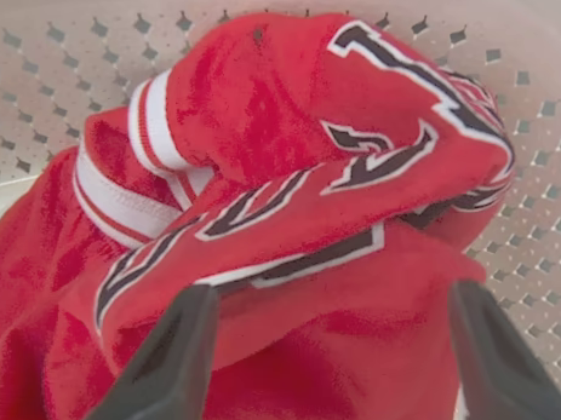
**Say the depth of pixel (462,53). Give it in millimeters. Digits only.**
204

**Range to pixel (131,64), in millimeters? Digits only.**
216

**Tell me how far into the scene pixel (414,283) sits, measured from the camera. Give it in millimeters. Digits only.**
148

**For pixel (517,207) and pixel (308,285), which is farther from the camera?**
pixel (517,207)

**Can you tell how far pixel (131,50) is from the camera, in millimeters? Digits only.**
209

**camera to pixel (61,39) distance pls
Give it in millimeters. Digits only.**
203

